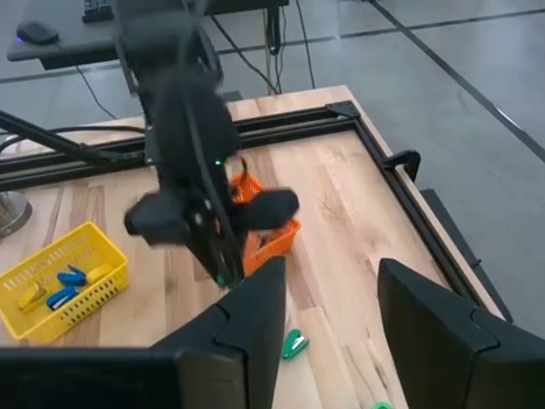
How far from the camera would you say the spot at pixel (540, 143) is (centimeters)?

203.5

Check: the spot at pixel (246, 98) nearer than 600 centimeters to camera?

yes

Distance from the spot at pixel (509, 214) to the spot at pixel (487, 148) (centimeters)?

50.6

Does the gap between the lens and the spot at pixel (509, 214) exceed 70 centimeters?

yes

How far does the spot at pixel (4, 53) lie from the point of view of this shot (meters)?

3.117

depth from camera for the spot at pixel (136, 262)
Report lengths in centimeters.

59.7

